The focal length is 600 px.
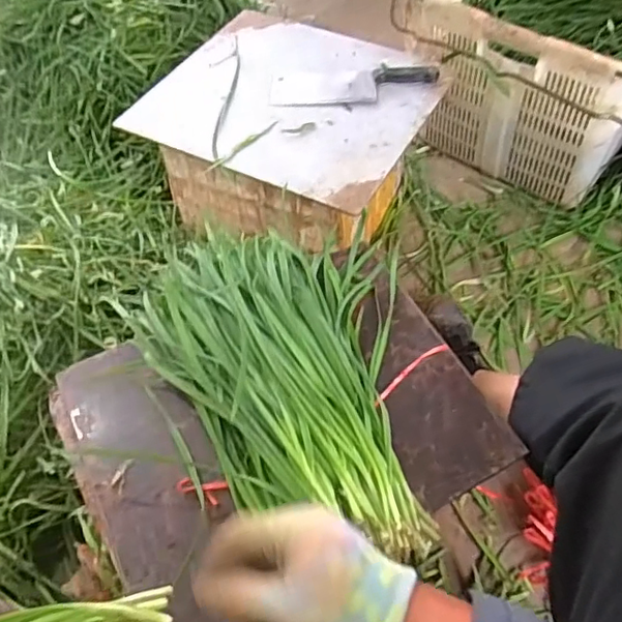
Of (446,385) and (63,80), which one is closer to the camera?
(446,385)

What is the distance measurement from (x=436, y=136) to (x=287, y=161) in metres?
0.483

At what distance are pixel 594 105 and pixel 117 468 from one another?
2.902ft

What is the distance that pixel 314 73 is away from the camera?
41.35 inches

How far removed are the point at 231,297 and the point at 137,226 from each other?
0.565 metres

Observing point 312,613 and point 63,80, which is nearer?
point 312,613

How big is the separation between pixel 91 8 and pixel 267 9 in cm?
43.5

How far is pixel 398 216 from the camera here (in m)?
1.222

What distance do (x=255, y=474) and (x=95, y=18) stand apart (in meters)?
1.129

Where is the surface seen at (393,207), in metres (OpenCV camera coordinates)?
(0.173, -0.215, 1.233)

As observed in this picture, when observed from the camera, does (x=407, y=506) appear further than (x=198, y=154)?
No

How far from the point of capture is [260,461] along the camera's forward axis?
0.653m

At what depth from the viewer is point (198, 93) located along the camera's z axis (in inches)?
40.74

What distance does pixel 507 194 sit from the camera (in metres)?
1.206

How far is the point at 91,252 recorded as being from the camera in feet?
3.762

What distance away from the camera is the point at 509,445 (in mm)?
685

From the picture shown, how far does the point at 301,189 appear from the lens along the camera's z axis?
88.8 cm

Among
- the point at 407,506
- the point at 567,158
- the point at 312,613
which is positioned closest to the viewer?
the point at 312,613

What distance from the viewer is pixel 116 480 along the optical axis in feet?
2.244

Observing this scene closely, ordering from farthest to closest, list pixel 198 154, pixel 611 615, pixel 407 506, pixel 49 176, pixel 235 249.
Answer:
pixel 49 176 → pixel 198 154 → pixel 235 249 → pixel 407 506 → pixel 611 615

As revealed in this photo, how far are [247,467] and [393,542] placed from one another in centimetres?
17.9

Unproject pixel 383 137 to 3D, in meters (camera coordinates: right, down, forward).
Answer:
(0.114, -0.272, 0.930)

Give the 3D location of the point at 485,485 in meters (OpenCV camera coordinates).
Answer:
(0.270, 0.269, 0.910)
